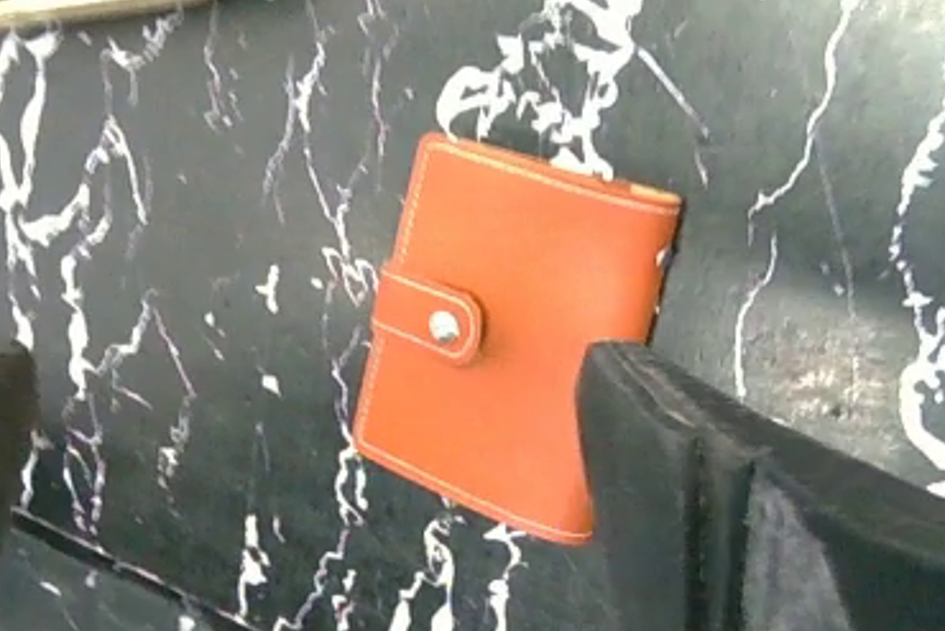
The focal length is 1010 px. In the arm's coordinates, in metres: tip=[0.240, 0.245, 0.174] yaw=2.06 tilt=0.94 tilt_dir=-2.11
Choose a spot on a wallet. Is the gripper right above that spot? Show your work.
Wallet: pixel (524, 261)
Where the gripper would land: (622, 257)
Error right in the image ≈ -0.027 m
Error up in the image ≈ -0.002 m
Image right, in the arm's axes = (cos(yaw), sin(yaw)) = (cos(2.06), sin(2.06)) = (-0.470, 0.883)
Image up, in the arm's axes = (-sin(yaw), cos(yaw)) = (-0.883, -0.470)
Move = error right × image right + error up × image up = -0.027 × (-0.470, 0.883) + (-0.002) × (-0.883, -0.470) = (0.014, -0.023) m
New position = tip + move = (0.240, 0.245) + (0.014, -0.023) = (0.254, 0.222) m
Distance to move = √(0.014² + (-0.023)²) = 0.027 m
Lined up (within 0.02 m)? 0.027 ≥ 0.02, so no
